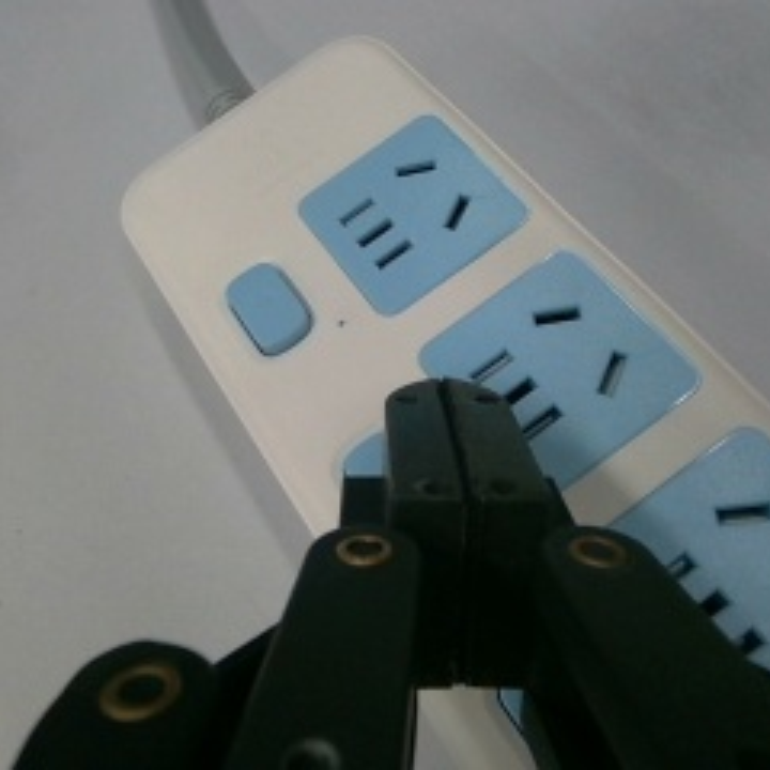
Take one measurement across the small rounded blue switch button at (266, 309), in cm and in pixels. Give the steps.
Physical size ≈ 1.2 cm
Opposite edges: (242, 326), (296, 290)
Size in the image = √((296 - 242)² + (326 - 290)²) = 65 px
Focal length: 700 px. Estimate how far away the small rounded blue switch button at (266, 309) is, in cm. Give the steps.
Depth = focal length × physical size / size in the image = 700 × 1.2 / 65 = 12.9 cm
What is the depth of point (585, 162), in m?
0.163
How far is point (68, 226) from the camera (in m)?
0.192
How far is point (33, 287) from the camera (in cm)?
18.7
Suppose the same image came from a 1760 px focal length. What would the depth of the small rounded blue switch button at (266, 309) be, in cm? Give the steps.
Depth = focal length × physical size / size in the image = 1760 × 1.2 / 65 = 32.5 cm
